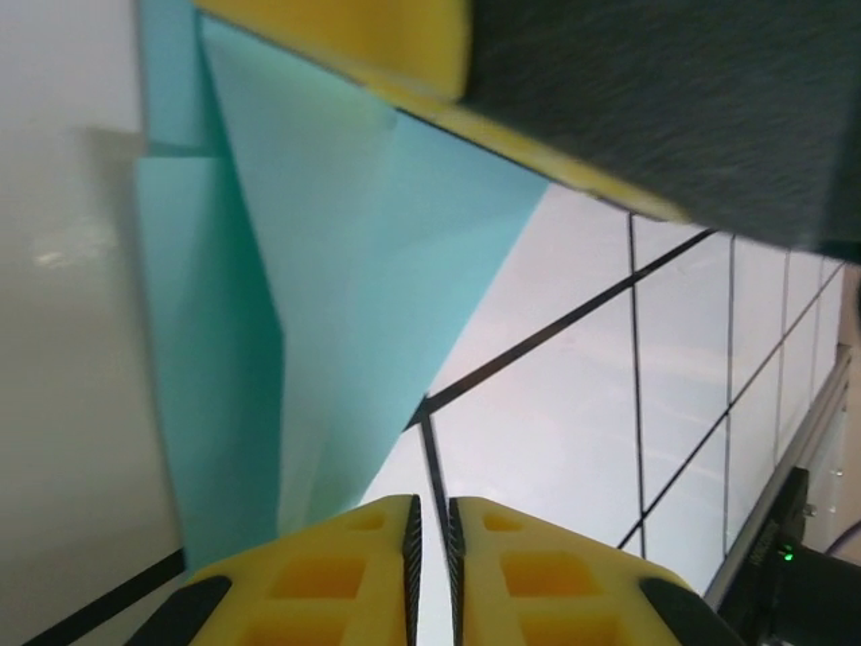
(1) sideways + vertical offset from gripper axis to the teal paper seen at (x=213, y=323)
Use mm. Reply in plain English.
Solution: 35 mm left and 36 mm up, then it's aligned.
(2) How far forward, along the gripper's axis, is the teal paper seen at (x=213, y=323) from the tips of the jaws (mm)? Reply in plain English.
Solution: 5 mm in the pointing direction.
